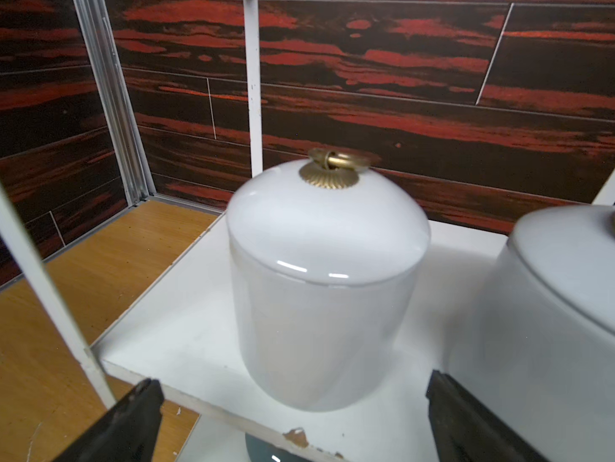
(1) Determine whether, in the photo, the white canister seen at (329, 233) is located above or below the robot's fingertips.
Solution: The white canister seen at (329, 233) appears above the robot's fingertips in the photo.
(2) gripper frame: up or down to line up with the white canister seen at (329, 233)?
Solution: Go up.
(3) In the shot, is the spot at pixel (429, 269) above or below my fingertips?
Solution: The spot at pixel (429, 269) appears above the fingertips in the shot.
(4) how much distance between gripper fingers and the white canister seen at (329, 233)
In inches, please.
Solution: Something like 2 in.
